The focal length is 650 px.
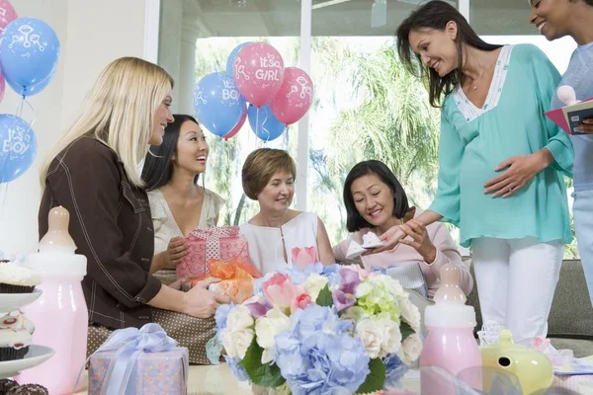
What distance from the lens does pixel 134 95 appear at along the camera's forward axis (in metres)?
1.87

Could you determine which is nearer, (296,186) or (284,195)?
(284,195)

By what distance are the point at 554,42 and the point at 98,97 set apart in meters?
3.39

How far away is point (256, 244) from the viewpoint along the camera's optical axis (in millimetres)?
2875

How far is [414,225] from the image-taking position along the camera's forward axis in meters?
2.17

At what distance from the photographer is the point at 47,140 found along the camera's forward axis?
416cm

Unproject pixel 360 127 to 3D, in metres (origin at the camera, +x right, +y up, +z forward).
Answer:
(0.42, 0.46, 4.29)

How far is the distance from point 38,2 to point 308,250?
3.58 meters

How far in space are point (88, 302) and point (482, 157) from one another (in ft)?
4.00

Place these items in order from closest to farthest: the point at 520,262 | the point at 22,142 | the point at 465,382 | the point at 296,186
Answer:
the point at 465,382
the point at 520,262
the point at 22,142
the point at 296,186

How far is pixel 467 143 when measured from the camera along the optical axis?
2.11 m

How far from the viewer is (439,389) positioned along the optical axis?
33.2 inches

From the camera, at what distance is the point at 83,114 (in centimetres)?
184

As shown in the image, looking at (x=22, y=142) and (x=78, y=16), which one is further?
(x=78, y=16)

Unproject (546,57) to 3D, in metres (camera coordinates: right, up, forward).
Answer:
(0.77, 0.43, 1.99)

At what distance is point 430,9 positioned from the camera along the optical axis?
6.90ft

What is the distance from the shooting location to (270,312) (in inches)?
34.8

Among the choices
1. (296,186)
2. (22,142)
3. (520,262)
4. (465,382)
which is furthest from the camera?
(296,186)

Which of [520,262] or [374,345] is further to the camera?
[520,262]

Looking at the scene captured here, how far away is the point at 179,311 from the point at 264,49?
66.5 inches

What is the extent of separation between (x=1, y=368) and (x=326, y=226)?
135 inches

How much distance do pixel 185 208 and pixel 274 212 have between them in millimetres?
392

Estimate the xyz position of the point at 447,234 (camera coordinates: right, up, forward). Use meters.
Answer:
(0.65, -0.16, 2.79)
